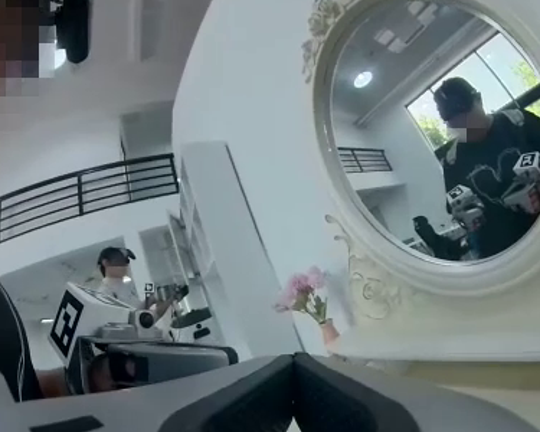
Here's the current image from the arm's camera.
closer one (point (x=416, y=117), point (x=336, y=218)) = Point (x=416, y=117)
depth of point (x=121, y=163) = 328 centimeters
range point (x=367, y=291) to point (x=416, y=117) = 40 centimeters
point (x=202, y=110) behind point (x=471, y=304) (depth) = 131 centimeters
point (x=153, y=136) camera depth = 386 centimeters
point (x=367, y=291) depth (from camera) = 47 centimeters
